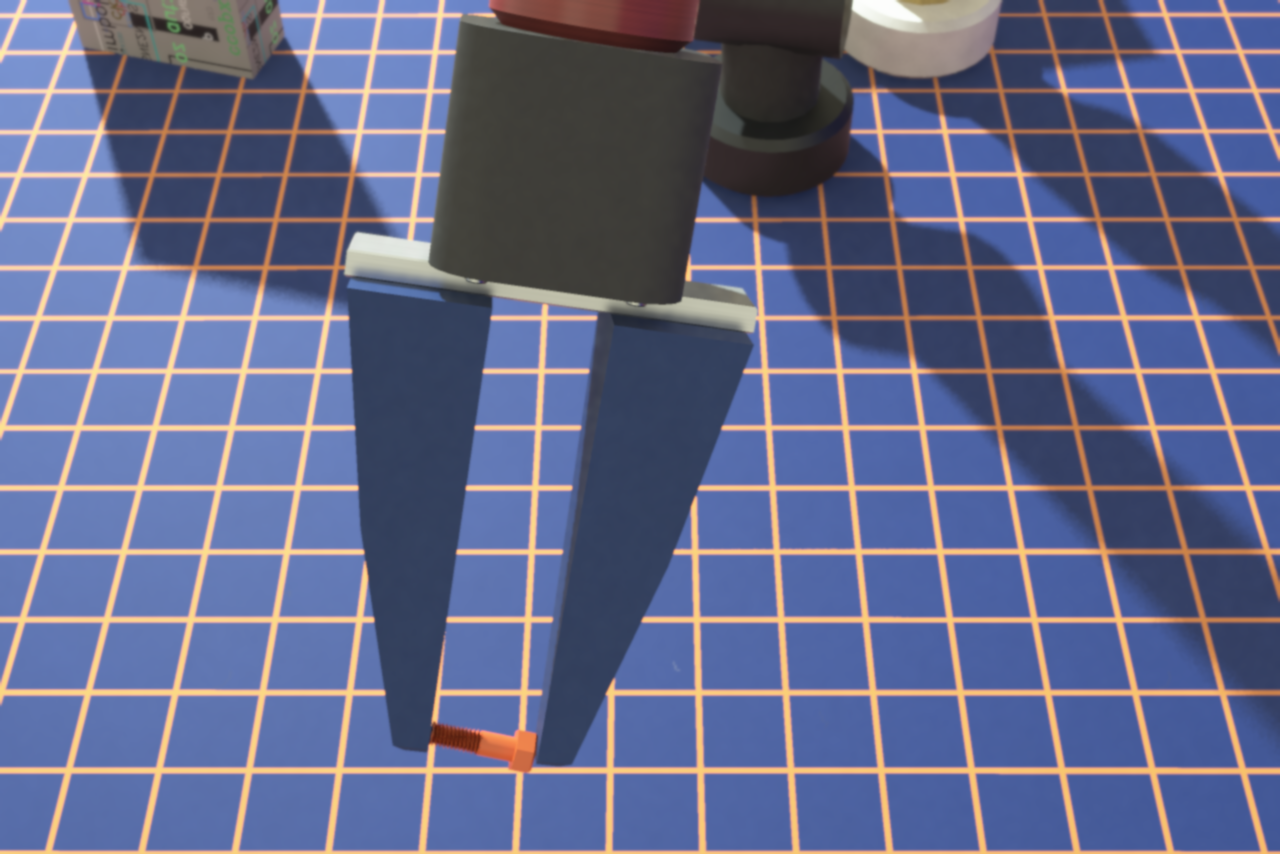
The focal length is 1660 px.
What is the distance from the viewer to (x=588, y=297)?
1.180ft

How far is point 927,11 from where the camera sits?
84.2 centimetres

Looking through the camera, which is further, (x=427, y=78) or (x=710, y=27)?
(x=427, y=78)

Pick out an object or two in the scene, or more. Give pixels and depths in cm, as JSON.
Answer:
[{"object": "bolt", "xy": [489, 744], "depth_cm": 39.7}]

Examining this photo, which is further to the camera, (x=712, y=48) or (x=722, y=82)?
(x=712, y=48)

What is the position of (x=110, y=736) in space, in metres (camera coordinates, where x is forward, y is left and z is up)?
(0.611, 0.194, -0.114)

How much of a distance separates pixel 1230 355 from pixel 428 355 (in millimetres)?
490

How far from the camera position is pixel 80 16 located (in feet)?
2.837

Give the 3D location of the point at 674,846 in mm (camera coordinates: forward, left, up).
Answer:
(582, -12, -147)

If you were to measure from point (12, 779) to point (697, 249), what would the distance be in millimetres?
375

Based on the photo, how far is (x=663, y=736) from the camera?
0.611 metres

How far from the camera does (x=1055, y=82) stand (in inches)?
33.88

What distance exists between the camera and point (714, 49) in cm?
87.9

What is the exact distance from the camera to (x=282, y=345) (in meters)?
0.740

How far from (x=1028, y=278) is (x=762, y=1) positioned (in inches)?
6.93

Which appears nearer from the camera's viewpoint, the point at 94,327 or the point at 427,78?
the point at 94,327

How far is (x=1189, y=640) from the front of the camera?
637 mm

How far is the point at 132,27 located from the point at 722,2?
32.5 cm
